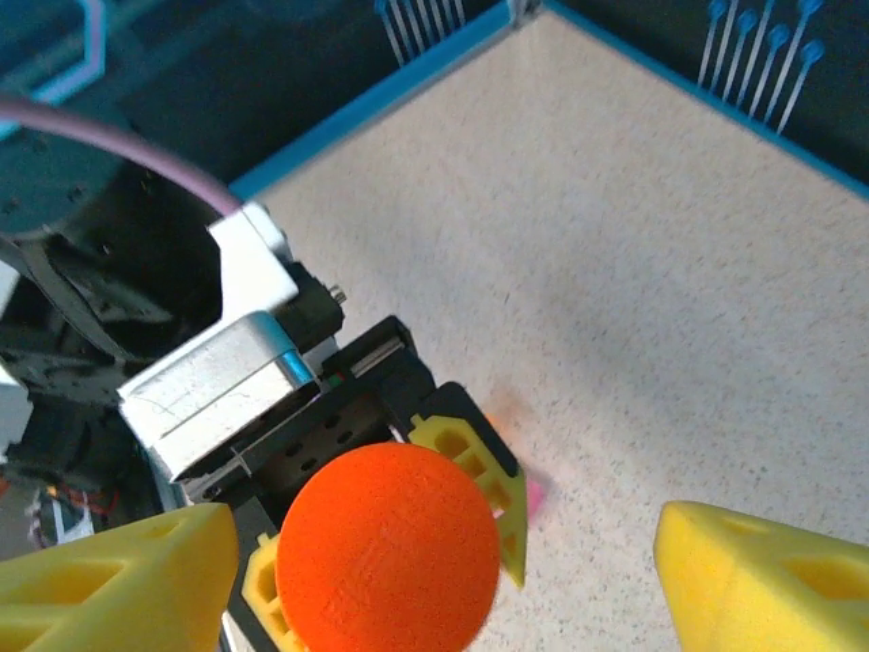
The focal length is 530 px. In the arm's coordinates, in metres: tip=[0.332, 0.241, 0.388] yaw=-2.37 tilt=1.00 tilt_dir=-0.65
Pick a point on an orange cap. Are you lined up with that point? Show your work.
Orange cap: at (387, 564)
Where the gripper would land, going straight down: (471, 548)
Offset right in the picture ≈ -0.018 m
Offset up in the picture ≈ -0.002 m
Picture right, in the arm's axes = (cos(yaw), sin(yaw)) = (cos(-2.37), sin(-2.37)) = (-0.717, -0.697)
Picture up, in the arm's axes = (-sin(yaw), cos(yaw)) = (0.697, -0.717)
Move = offset right × picture right + offset up × picture up = -0.018 × (-0.717, -0.697) + (-0.002) × (0.697, -0.717) = (0.012, 0.014) m
Goal = tip + move = (0.332, 0.241) + (0.012, 0.014) = (0.344, 0.255) m
Length of the move = √(0.012² + 0.014²) = 0.018 m
Lined up (within 0.02 m)? 0.018 < 0.02, so yes
